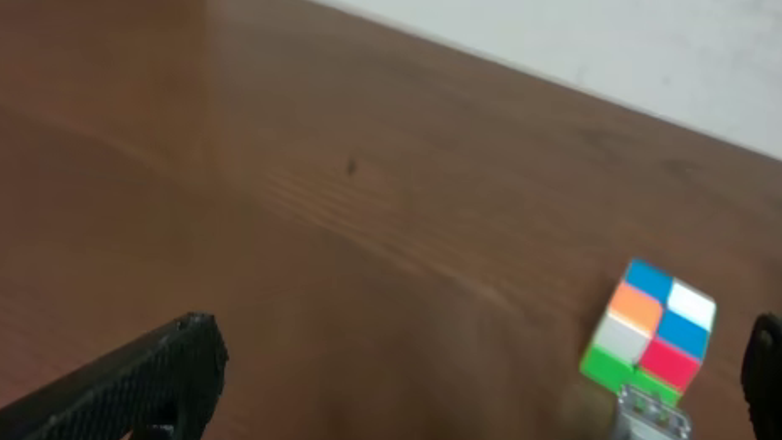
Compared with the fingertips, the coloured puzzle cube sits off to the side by 0.088 m to the right.
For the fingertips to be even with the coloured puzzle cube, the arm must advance 0.131 m.
